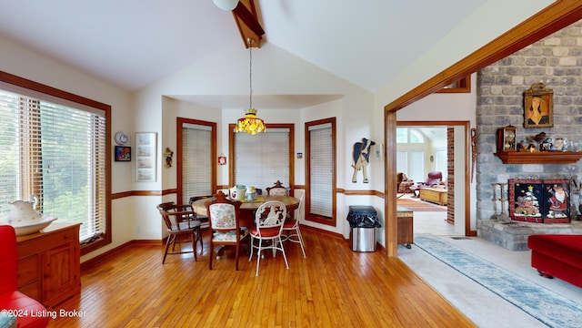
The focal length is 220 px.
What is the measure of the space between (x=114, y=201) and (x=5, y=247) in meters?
2.03

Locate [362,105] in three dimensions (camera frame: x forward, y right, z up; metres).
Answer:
(3.88, 1.26, 1.03)

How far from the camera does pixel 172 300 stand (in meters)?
2.26

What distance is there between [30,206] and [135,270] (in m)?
1.37

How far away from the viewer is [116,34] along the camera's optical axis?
8.70 ft

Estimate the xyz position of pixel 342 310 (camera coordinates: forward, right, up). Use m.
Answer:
(2.10, 0.49, -1.39)

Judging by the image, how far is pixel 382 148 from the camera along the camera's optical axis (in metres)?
3.56

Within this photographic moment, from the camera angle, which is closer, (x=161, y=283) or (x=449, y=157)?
(x=161, y=283)

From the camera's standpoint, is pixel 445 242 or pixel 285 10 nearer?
pixel 285 10

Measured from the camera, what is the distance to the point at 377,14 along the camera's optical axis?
2.19m

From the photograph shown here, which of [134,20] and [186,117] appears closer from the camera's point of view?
[134,20]

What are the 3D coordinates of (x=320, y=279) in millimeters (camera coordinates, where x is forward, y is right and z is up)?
(2658, 357, -1389)

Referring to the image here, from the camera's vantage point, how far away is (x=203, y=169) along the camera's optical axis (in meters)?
4.63

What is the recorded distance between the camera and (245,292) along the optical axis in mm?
2400

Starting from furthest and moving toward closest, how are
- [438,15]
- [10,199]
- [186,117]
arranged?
[186,117], [10,199], [438,15]

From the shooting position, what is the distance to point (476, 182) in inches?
162

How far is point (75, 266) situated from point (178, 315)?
4.38ft

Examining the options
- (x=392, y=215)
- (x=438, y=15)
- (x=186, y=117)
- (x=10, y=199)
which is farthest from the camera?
(x=186, y=117)

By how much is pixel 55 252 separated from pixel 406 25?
4057 millimetres

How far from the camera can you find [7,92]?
7.20 ft

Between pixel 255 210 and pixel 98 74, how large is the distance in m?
2.93

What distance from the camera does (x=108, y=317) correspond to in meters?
2.01

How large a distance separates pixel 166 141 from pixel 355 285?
378 cm
